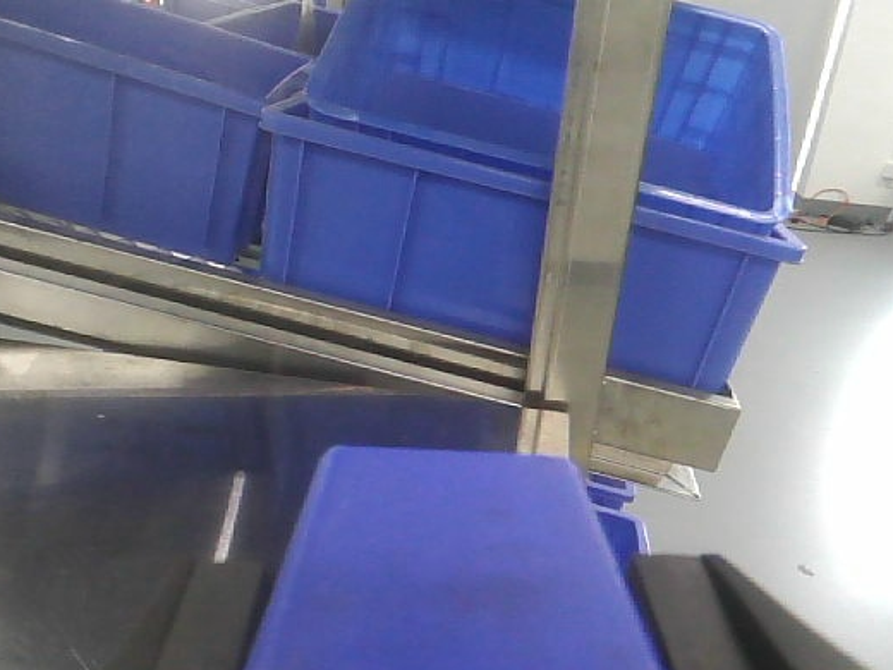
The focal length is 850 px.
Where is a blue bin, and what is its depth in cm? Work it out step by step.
Location: (454, 669)
Opposite edges: (258, 636), (650, 636)
Size in pixels = 650 − 258 = 392 px
Real size ≈ 3.8 cm
Depth = focal length × real size ÷ size in pixels = 850 × 3.8 ÷ 392 = 8.2 cm
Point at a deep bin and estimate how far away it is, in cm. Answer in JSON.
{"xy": [419, 232], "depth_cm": 75.8}
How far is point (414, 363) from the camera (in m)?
0.772
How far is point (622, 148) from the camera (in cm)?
63.2
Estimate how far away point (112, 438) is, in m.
0.613
